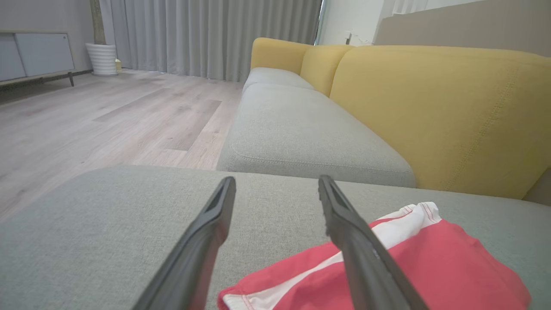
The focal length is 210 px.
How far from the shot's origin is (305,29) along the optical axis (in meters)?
3.197

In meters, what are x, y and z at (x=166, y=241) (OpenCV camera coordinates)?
(-0.120, 0.085, 0.228)

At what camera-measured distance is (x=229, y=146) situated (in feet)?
1.901

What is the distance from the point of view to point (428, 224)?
274 millimetres

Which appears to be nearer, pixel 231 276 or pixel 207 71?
pixel 231 276

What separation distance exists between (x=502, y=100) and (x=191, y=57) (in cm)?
366.9

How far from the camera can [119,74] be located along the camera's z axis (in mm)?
2812

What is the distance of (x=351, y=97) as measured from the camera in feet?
3.768

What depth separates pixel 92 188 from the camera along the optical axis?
0.302 meters

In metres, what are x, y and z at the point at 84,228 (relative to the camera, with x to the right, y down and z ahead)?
(-0.219, 0.074, 0.232)

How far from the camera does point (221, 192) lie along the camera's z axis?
9.3 centimetres

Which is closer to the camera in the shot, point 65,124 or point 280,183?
point 280,183

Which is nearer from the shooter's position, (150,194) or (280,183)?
(150,194)

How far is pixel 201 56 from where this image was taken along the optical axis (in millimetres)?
3246

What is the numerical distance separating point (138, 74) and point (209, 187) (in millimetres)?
3465

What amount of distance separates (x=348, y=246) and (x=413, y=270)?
7.91 inches

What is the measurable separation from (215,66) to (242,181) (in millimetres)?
3505

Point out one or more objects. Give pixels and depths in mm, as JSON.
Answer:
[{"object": "yellow backrest", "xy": [451, 112], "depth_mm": 551}, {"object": "pale wood floor", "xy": [107, 116], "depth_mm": 1480}]
